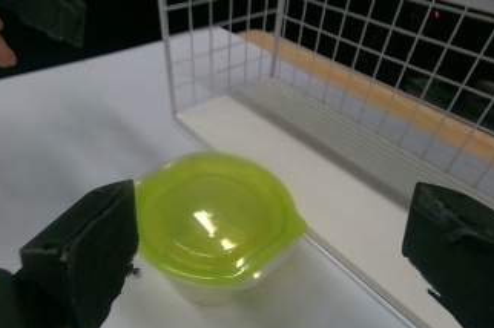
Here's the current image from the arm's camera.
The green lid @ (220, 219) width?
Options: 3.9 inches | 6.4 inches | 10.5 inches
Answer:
3.9 inches
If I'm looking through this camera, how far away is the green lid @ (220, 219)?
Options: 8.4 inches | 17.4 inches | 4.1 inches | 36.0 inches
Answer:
8.4 inches
